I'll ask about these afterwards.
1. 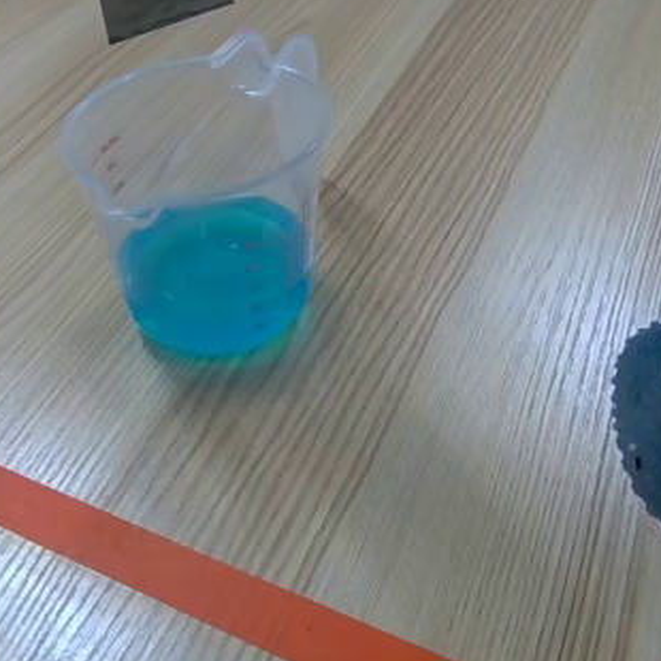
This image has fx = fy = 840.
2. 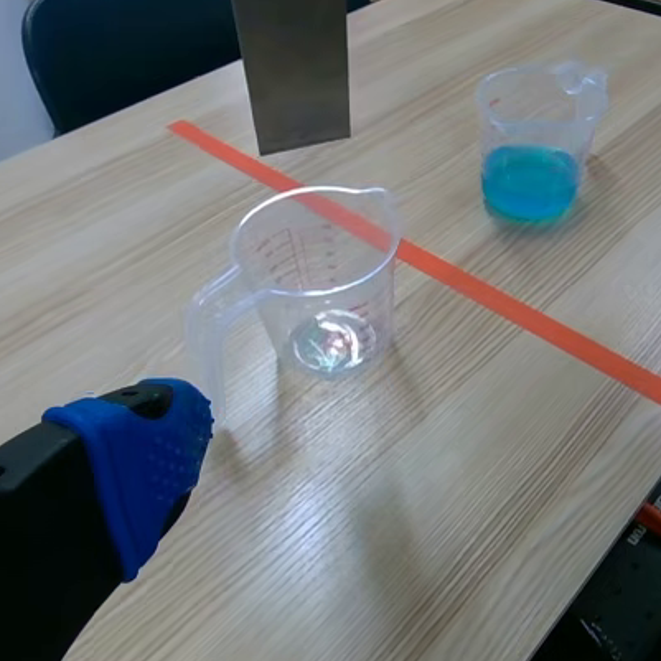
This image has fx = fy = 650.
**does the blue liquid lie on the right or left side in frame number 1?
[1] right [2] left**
2

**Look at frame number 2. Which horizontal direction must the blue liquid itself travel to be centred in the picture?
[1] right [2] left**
2

